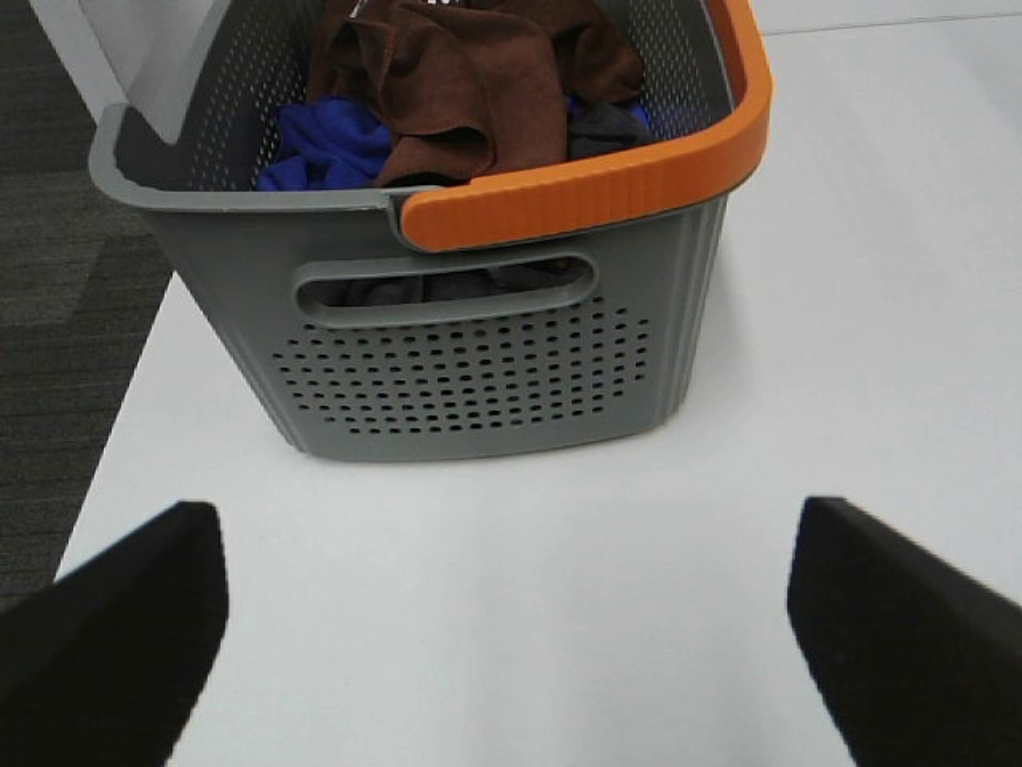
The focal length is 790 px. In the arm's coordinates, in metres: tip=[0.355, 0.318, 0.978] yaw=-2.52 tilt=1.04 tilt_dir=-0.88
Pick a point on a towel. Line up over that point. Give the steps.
Towel: pixel (465, 72)
Where the gripper would land: below the picture
Offset right in the picture ~ -0.038 m
Offset up in the picture ~ 0.358 m
Picture right, in the arm's axes = (cos(yaw), sin(yaw)) = (cos(-2.52), sin(-2.52)) = (-0.813, -0.582)
Picture up, in the arm's axes = (-sin(yaw), cos(yaw)) = (0.582, -0.813)
Move = offset right * picture right + offset up * picture up = -0.038 * (-0.813, -0.582) + 0.358 * (0.582, -0.813) = (0.239, -0.269) m
Goal = tip + move = (0.355, 0.318) + (0.239, -0.269) = (0.594, 0.049) m
Distance to move = sqrt(0.239**2 + (-0.269)**2) = 0.360 m
Lined up to begin with (within 0.02 m)? 0.360 >= 0.02, so no
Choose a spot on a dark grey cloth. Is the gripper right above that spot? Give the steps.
Dark grey cloth: pixel (599, 130)
Where the gripper would land: below the picture
Offset right in the picture ~ 0.040 m
Offset up in the picture ~ 0.365 m
Picture right, in the arm's axes = (cos(yaw), sin(yaw)) = (cos(-2.52), sin(-2.52)) = (-0.813, -0.582)
Picture up, in the arm's axes = (-sin(yaw), cos(yaw)) = (0.582, -0.813)
Move = offset right * picture right + offset up * picture up = 0.040 * (-0.813, -0.582) + 0.365 * (0.582, -0.813) = (0.180, -0.320) m
Goal = tip + move = (0.355, 0.318) + (0.180, -0.320) = (0.535, -0.002) m
Distance to move = sqrt(0.180**2 + (-0.320)**2) = 0.367 m
Lined up (within 0.02 m)? 0.367 >= 0.02, so no
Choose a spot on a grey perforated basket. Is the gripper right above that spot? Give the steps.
Grey perforated basket: pixel (481, 376)
Where the gripper would land: below the picture
Offset right in the picture ~ -0.027 m
Offset up in the picture ~ 0.166 m
Picture right, in the arm's axes = (cos(yaw), sin(yaw)) = (cos(-2.52), sin(-2.52)) = (-0.813, -0.582)
Picture up, in the arm's axes = (-sin(yaw), cos(yaw)) = (0.582, -0.813)
Move = offset right * picture right + offset up * picture up = -0.027 * (-0.813, -0.582) + 0.166 * (0.582, -0.813) = (0.119, -0.119) m
Goal = tip + move = (0.355, 0.318) + (0.119, -0.119) = (0.474, 0.199) m
Distance to move = sqrt(0.119**2 + (-0.119)**2) = 0.168 m
Lined up (within 0.02 m)? 0.168 >= 0.02, so no
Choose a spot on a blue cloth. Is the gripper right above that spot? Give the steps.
Blue cloth: pixel (328, 144)
Where the gripper would land: below the picture
Offset right in the picture ~ -0.125 m
Offset up in the picture ~ 0.346 m
Picture right, in the arm's axes = (cos(yaw), sin(yaw)) = (cos(-2.52), sin(-2.52)) = (-0.813, -0.582)
Picture up, in the arm's axes = (-sin(yaw), cos(yaw)) = (0.582, -0.813)
Move = offset right * picture right + offset up * picture up = -0.125 * (-0.813, -0.582) + 0.346 * (0.582, -0.813) = (0.303, -0.209) m
Goal = tip + move = (0.355, 0.318) + (0.303, -0.209) = (0.658, 0.109) m
Distance to move = sqrt(0.303**2 + (-0.209)**2) = 0.368 m
Lined up (within 0.02 m)? 0.368 >= 0.02, so no
